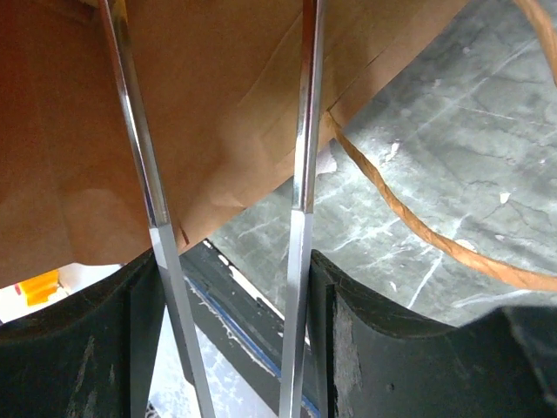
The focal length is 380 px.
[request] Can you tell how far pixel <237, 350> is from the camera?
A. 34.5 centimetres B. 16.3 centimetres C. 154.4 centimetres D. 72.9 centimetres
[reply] A.
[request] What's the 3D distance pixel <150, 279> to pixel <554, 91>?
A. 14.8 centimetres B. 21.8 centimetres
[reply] A.
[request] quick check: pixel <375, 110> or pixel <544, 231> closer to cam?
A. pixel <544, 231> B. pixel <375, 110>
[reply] A.
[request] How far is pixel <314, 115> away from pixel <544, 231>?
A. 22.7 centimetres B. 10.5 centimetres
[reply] B.
